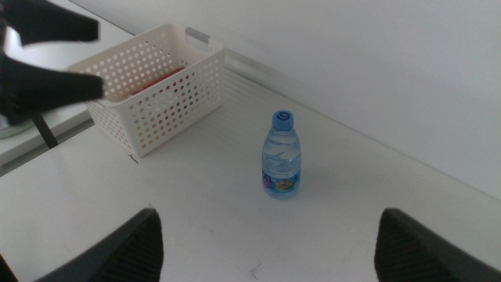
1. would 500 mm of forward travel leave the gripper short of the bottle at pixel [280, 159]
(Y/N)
N.
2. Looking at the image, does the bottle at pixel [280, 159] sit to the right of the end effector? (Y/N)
Y.
